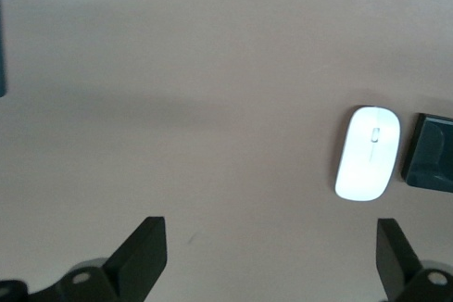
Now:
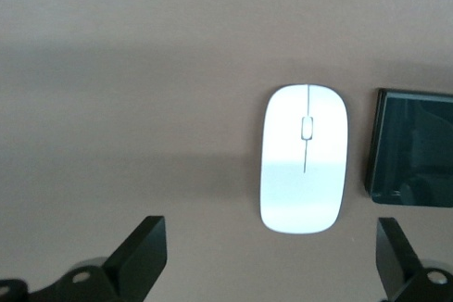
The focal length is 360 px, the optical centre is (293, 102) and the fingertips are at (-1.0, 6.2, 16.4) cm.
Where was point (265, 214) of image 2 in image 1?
[337, 186]
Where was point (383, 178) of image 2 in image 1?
[416, 170]
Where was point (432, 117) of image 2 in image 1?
[449, 135]
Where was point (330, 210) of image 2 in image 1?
[379, 187]
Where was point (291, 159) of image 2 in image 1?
[362, 153]
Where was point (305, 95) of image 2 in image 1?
[376, 114]
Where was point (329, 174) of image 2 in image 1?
[383, 164]
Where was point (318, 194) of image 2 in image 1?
[374, 175]
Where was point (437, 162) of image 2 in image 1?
[449, 164]
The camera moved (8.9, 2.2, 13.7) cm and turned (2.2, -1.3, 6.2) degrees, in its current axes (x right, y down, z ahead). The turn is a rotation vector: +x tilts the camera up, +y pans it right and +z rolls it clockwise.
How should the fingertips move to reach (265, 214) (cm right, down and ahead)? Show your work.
Match in image 1: (337, 186)
Lens distortion: small
Without the rotation = (337, 186) rotated by (-2.2, 1.3, -6.2) degrees = (355, 195)
Shift in x = 355 − 265 = 90 px
Pixels from centre = 355 − 293 = 62 px
Depth = (focal length × move right − pixels from centre × move ahead) ÷ shift = (360 × 8.9 − 62 × 13.7) ÷ 90 = (3204 − 849.4) ÷ 90 = 2354.6 ÷ 90 = 26.2 cm
Right of the camera = (x − centre x) × depth ÷ focal length = (265 − 293) × 26.2 ÷ 360 = -2.0 cm
Down from the camera = (y − centre y) × depth ÷ focal length = (214 − 102) × 26.2 ÷ 360 = 8.2 cm
From the fingertips = (right, down, depth) − fingertips = (-2.0, 8.2, 26.2) − (-1.0, 6.2, 16.4) = (-1.0, 2.0, 9.8) cm
Is that point where the fingertips would close? no
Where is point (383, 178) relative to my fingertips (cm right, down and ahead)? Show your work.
Match in image 1: (416, 170)
Lens distortion: small
Without the rotation = (416, 170) rotated by (-2.2, 1.3, -6.2) degrees = (434, 171)
Shift in x = 434 − 383 = 51 px
Pixels from centre = 434 − 293 = 141 px
Depth = (focal length × move right − pixels from centre × move ahead) ÷ shift = (360 × 8.9 − 141 × 13.7) ÷ 51 = (3204 − 1931.7) ÷ 51 = 1272.3 ÷ 51 = 24.9 cm
Right of the camera = (x − centre x) × depth ÷ focal length = (383 − 293) × 24.9 ÷ 360 = 6.2 cm
Down from the camera = (y − centre y) × depth ÷ focal length = (178 − 102) × 24.9 ÷ 360 = 5.3 cm
From the fingertips = (right, down, depth) − fingertips = (6.2, 5.3, 24.9) − (-1.0, 6.2, 16.4) = (7.2, -0.9, 8.5) cm
Is that point where the fingertips would close? no
